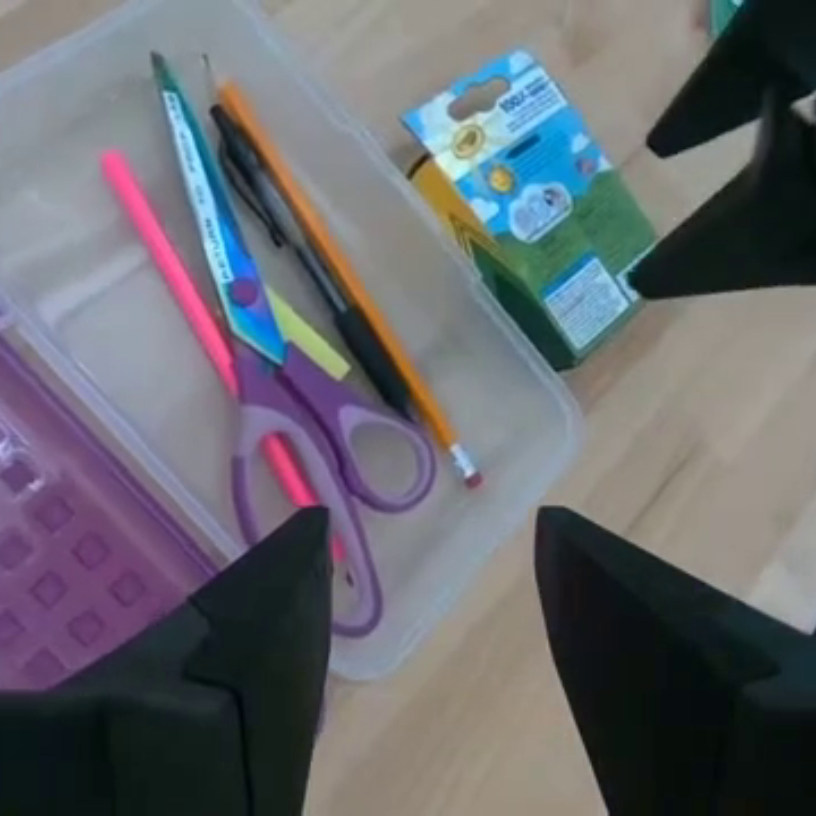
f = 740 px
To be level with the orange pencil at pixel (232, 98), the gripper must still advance 8 in.
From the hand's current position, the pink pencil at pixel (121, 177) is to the left.
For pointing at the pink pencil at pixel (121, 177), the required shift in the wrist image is up.
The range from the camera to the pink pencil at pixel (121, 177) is 10 in.
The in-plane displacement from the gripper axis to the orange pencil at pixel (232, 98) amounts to 2 in left and 3 in up.
